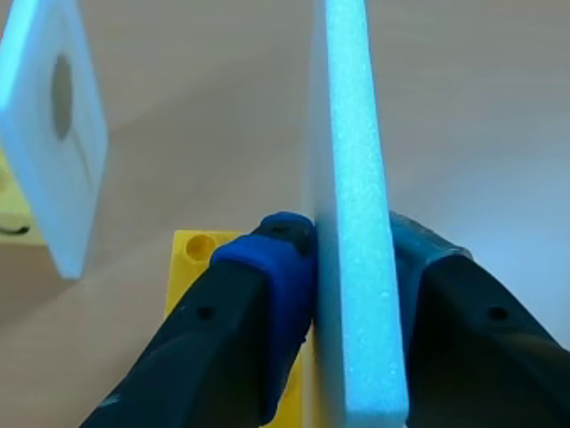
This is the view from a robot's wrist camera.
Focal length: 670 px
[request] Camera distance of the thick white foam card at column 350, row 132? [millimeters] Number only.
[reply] 99
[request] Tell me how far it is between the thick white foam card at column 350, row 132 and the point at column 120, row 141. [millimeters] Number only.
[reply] 151
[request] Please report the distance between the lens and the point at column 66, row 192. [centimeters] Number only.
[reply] 18.0
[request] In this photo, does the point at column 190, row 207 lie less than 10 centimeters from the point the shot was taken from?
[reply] Nope
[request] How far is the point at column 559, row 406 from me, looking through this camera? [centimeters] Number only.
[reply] 7.4
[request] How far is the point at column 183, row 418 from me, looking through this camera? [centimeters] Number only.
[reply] 7.2
